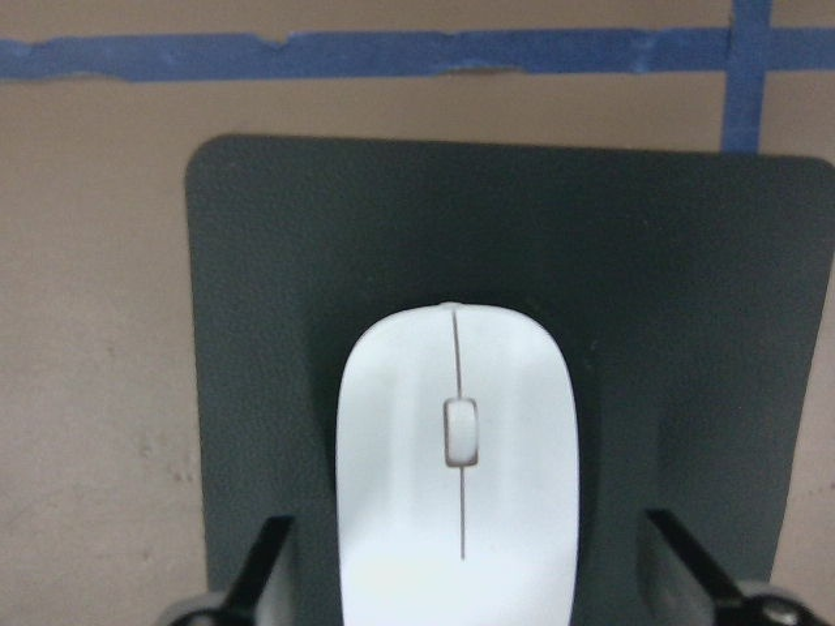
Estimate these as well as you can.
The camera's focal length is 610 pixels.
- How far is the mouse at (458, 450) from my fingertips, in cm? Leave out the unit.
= 3.3
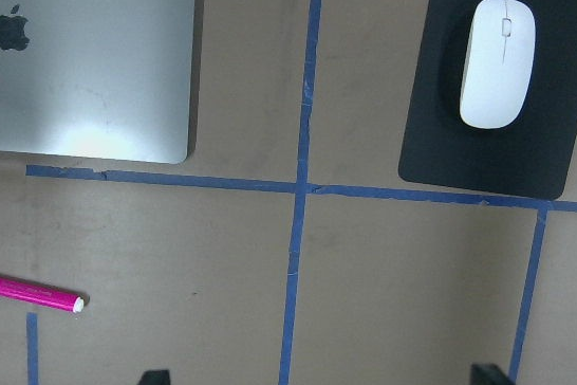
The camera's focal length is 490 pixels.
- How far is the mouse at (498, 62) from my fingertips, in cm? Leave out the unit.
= 36.3
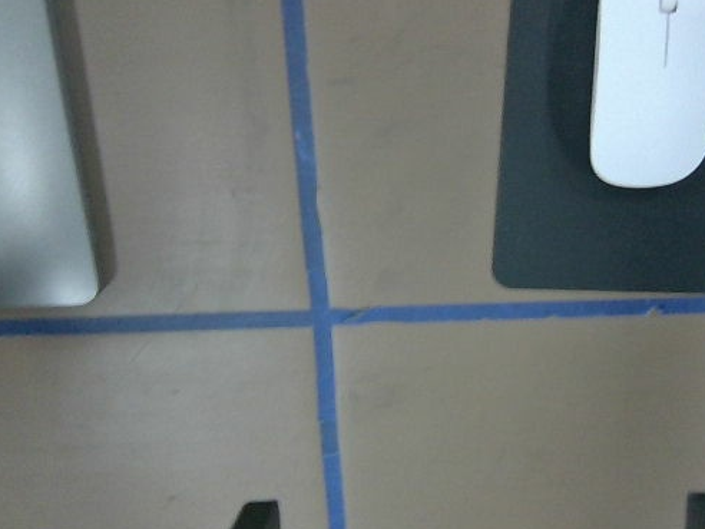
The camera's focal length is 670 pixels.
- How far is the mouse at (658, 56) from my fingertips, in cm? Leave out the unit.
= 22.0
